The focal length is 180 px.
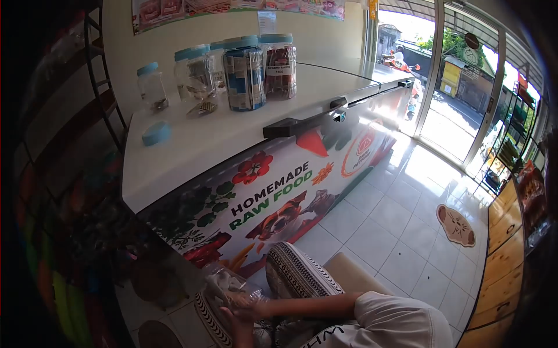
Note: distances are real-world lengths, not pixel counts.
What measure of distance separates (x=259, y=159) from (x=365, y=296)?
1.446ft

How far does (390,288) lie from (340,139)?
902 mm

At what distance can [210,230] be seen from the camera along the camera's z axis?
0.468m

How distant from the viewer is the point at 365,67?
2.062 metres

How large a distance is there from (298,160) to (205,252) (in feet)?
1.435

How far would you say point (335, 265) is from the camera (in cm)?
55.4

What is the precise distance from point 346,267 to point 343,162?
507mm

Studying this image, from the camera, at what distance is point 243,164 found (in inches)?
17.02

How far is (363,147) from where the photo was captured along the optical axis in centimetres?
96.8

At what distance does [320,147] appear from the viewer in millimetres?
635

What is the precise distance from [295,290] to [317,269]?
10.2cm

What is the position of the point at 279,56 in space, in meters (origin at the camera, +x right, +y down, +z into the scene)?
(-0.020, -0.313, 0.399)

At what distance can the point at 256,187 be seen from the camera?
0.513 m

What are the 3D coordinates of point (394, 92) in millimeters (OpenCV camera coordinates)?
(747, -569, 967)

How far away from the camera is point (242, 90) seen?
39.8 centimetres

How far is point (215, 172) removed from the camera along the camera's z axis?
1.269 feet

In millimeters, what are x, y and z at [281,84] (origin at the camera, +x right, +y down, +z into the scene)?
(-14, -266, 478)
